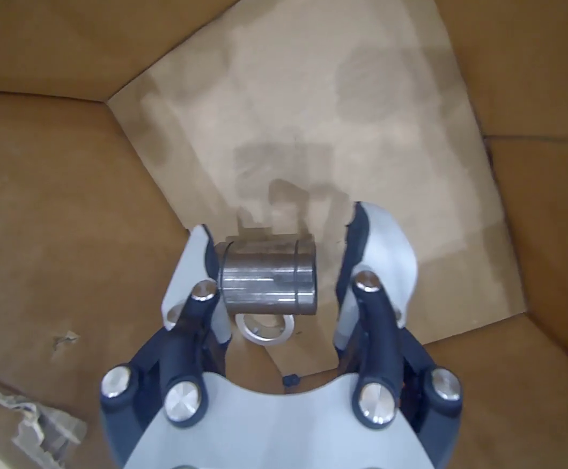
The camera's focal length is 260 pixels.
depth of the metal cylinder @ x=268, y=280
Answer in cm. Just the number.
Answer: 15.5
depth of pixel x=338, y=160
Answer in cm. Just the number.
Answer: 16.6
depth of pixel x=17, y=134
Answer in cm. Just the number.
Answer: 12.4
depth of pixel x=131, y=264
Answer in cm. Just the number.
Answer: 15.8
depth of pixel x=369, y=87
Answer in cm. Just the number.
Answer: 14.6
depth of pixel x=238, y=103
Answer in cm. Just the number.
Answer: 16.1
